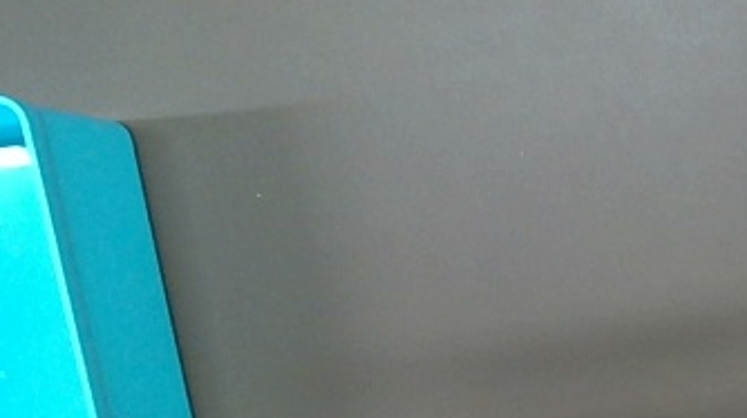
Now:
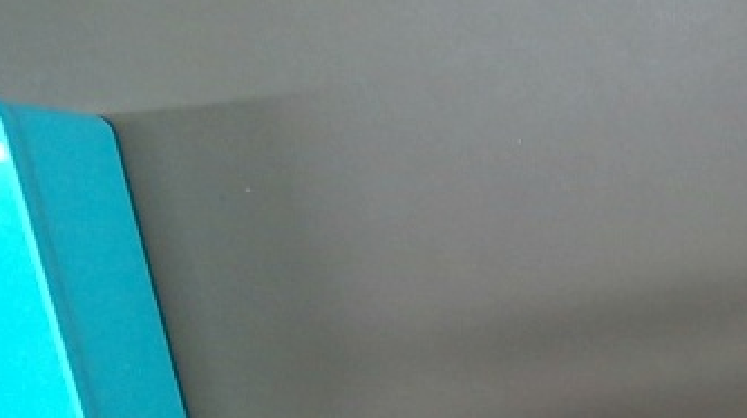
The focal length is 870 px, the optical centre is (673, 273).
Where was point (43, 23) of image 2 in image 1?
[68, 32]
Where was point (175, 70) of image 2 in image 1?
[193, 79]
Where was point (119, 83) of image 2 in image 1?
[138, 91]
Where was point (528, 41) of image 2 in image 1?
[535, 58]
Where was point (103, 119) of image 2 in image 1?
[123, 125]
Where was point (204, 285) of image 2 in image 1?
[214, 288]
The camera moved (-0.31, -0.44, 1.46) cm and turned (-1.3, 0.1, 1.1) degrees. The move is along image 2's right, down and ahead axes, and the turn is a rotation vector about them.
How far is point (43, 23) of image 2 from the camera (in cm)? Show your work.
Match in image 1: (68, 32)
Lens distortion: too large to triangulate
Estimated depth ≈ 50.2 cm
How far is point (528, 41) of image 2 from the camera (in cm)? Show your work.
Match in image 1: (535, 58)
Lens distortion: small
Without the rotation = (535, 58) rotated by (1.3, -0.1, -1.1) degrees = (528, 40)
Shift in y = 40 - 41 = -1 px, too small to triangulate
Estimated depth ≈ 50.8 cm
